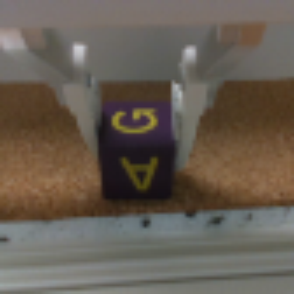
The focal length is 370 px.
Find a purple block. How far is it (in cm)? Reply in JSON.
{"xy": [138, 141], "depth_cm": 16.2}
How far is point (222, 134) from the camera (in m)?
0.27
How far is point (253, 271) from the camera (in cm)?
15.7
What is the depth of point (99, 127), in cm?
16.9
